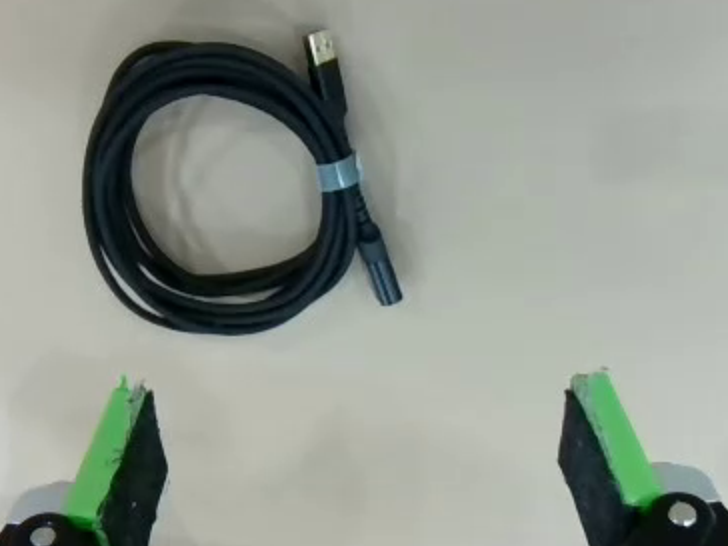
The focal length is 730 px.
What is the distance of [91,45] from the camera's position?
11.05 inches

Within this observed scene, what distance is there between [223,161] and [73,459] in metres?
0.201

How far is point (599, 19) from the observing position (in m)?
0.256

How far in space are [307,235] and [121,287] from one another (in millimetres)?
92

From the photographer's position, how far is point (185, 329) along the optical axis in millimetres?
313

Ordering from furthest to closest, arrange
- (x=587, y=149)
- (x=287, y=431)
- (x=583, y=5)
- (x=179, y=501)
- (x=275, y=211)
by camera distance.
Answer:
(x=179, y=501) → (x=287, y=431) → (x=275, y=211) → (x=587, y=149) → (x=583, y=5)

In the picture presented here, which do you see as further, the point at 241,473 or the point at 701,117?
the point at 241,473

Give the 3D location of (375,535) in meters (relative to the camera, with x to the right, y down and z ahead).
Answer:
(0.006, 0.140, 0.372)

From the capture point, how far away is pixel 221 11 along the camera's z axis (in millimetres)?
271

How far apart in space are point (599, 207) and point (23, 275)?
0.269 metres

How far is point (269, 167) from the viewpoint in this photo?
11.60 inches

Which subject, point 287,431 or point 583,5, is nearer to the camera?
point 583,5

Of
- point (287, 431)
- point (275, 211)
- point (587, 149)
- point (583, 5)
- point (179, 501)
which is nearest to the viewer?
point (583, 5)

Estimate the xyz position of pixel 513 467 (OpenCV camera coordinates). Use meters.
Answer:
(0.073, 0.096, 0.344)

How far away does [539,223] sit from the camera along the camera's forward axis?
0.960 ft

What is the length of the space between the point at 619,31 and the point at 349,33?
10.5 cm

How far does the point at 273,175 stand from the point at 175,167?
0.043 m

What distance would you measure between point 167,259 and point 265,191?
5.6cm

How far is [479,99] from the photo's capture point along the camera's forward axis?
275 mm

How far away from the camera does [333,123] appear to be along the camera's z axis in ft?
0.875

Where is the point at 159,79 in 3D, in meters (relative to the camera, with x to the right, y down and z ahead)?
(-0.079, -0.073, 0.263)

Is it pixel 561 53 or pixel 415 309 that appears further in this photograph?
pixel 415 309

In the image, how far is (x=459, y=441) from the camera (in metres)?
0.341
